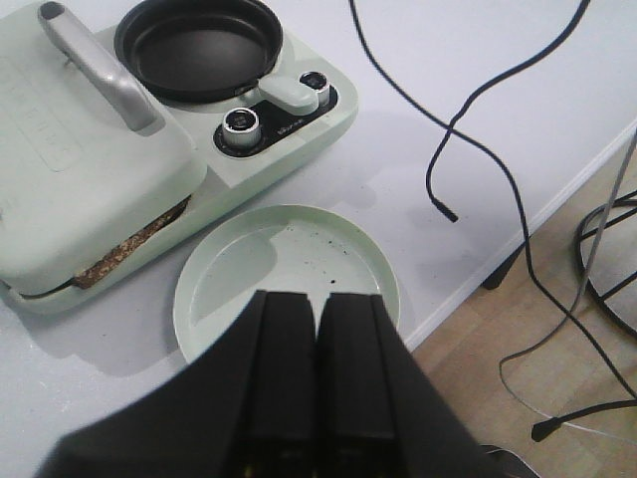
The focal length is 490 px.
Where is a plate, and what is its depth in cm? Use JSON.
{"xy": [306, 249], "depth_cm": 44.7}
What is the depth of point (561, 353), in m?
1.263
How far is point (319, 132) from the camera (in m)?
0.457
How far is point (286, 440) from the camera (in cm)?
7.1
